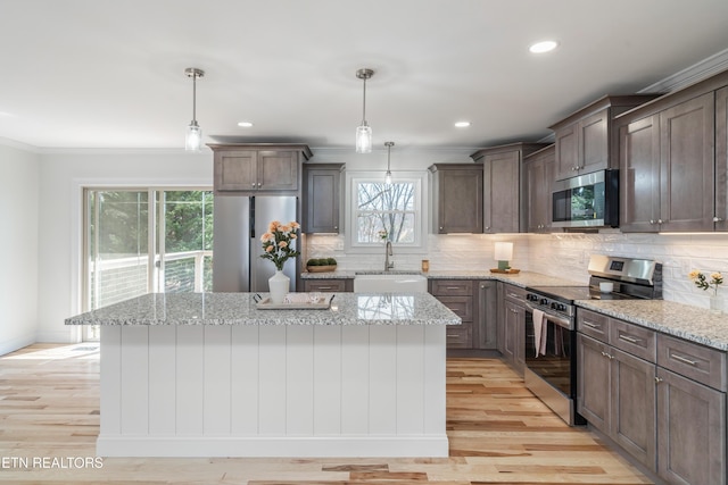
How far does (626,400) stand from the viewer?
224cm

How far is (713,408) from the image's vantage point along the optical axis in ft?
5.56

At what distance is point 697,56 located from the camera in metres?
2.39

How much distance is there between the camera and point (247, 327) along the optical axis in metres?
2.36

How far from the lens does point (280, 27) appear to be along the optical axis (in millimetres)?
2102

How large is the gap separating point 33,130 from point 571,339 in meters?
5.40

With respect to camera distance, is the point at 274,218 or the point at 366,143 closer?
the point at 366,143

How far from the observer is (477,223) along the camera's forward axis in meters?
4.73

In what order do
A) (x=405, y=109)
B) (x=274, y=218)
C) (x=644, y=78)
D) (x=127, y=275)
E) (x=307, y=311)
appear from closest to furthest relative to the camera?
(x=307, y=311) < (x=644, y=78) < (x=405, y=109) < (x=274, y=218) < (x=127, y=275)

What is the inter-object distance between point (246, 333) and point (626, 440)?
2.29m

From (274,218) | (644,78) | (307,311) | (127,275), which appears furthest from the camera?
(127,275)

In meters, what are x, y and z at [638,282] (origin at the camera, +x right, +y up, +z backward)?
(2.04, -0.29, -2.89)

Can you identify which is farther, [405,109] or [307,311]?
[405,109]

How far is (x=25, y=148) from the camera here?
470 centimetres

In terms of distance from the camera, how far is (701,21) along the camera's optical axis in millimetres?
2010

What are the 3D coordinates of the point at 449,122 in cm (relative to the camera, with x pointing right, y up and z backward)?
(84, 117, -381)

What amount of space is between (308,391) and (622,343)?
1.86 metres

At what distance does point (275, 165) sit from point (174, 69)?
176 cm

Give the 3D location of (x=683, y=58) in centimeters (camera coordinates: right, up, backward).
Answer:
(198, 114, -243)

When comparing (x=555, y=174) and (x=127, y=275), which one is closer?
(x=555, y=174)

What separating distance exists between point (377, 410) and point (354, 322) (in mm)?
711

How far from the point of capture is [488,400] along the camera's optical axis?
324 cm

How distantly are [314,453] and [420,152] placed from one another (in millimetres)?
3726
